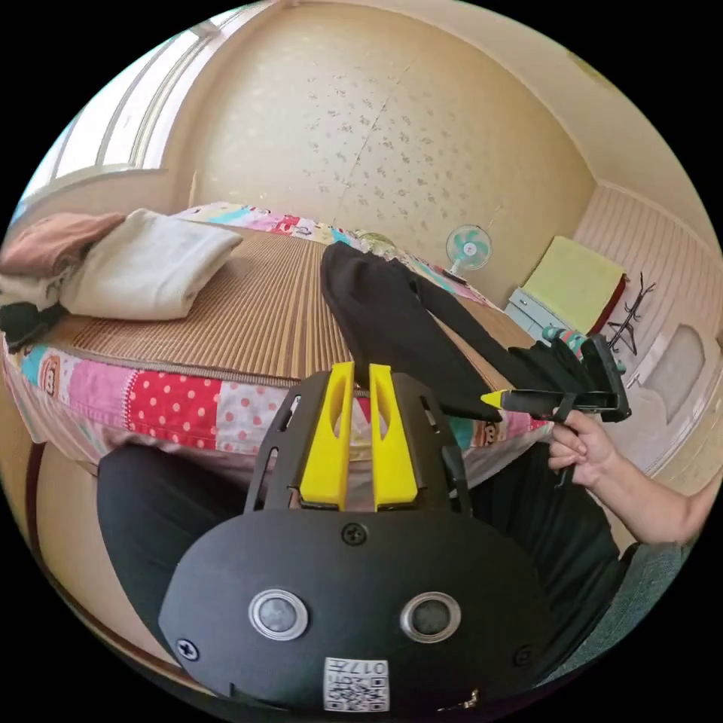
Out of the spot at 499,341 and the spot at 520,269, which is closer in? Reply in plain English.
The closer one is the spot at 499,341.
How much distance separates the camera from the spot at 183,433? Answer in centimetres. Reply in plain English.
Roughly 17.0 centimeters from the viewpoint.
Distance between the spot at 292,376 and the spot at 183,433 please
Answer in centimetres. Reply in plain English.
About 14.5 centimeters.
